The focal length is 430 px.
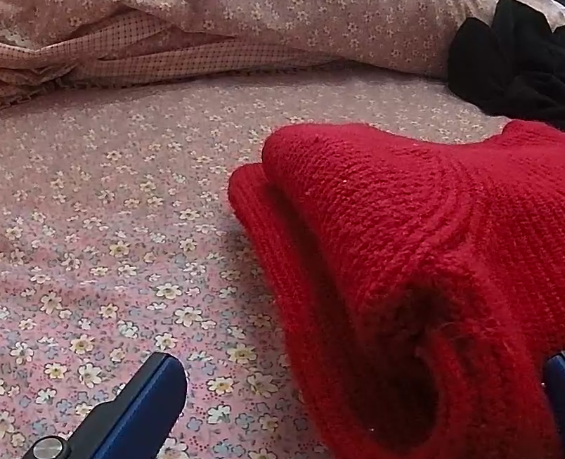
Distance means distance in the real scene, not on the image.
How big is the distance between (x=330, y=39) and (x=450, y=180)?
331 millimetres

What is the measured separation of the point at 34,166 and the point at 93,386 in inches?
7.82

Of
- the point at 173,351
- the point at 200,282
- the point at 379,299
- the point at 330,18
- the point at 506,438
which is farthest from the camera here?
the point at 330,18

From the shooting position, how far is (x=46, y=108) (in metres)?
0.363

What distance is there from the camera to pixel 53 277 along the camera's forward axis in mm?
194

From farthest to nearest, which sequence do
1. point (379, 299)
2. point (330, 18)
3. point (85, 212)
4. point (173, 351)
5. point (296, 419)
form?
1. point (330, 18)
2. point (85, 212)
3. point (173, 351)
4. point (296, 419)
5. point (379, 299)

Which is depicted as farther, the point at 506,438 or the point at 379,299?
the point at 379,299

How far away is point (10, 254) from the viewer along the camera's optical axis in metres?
0.202

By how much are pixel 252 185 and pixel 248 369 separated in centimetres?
8.5

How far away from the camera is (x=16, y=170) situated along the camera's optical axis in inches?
10.81

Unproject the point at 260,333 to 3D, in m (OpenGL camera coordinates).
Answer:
(-0.010, -0.044, -0.181)

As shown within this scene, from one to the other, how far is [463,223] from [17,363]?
6.93 inches

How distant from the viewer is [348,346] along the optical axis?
5.08 inches

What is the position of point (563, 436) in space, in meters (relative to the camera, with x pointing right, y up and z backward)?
(0.065, -0.051, -0.079)

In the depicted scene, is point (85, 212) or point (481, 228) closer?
point (481, 228)

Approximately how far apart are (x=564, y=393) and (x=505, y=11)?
53.7cm

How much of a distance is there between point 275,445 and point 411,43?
0.441 metres

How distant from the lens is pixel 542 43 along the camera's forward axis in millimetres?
452

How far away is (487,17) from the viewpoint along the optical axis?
0.453 meters

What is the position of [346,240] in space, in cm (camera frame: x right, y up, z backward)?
(1.8, -0.3, -12.2)

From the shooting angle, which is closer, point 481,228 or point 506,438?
point 506,438

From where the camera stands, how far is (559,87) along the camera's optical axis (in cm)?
42.3

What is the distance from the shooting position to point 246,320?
18.7 cm
